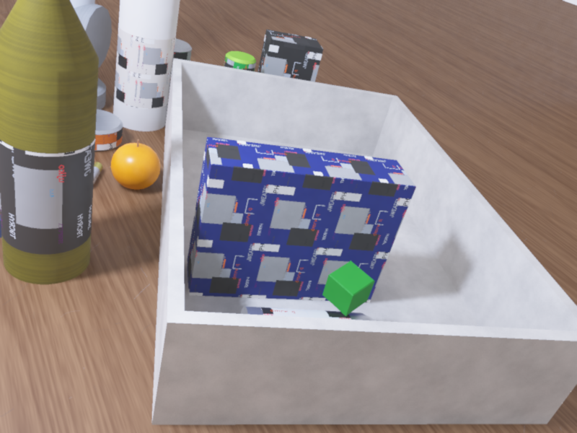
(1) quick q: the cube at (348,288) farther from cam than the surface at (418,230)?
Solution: no
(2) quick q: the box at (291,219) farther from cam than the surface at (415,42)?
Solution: no
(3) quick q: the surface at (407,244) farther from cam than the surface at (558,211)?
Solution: no
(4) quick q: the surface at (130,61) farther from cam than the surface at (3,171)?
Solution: yes
